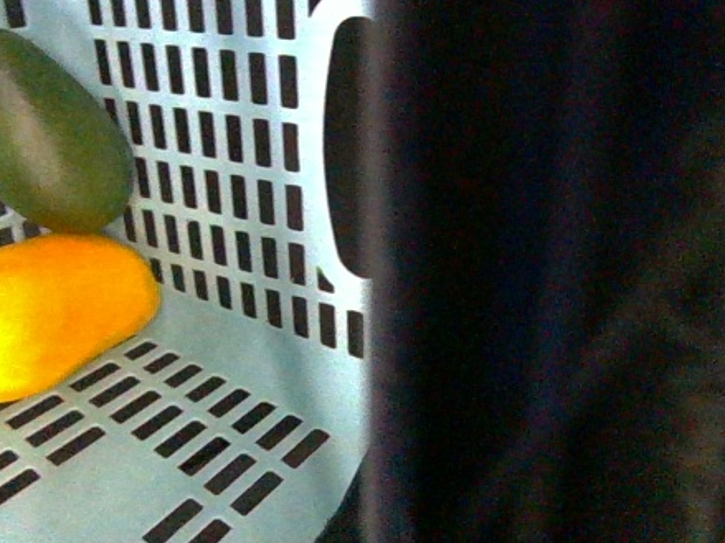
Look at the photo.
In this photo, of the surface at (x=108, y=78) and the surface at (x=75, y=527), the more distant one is the surface at (x=108, y=78).
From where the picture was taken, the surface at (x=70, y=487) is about 0.259 metres away.
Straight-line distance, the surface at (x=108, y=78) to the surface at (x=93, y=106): 0.015 metres.
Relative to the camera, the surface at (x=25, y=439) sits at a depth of 0.277 metres.
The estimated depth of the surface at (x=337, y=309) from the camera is 0.285 metres.
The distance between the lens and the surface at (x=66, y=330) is 0.292 metres.
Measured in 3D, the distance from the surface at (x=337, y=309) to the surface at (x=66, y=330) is 0.119 metres.
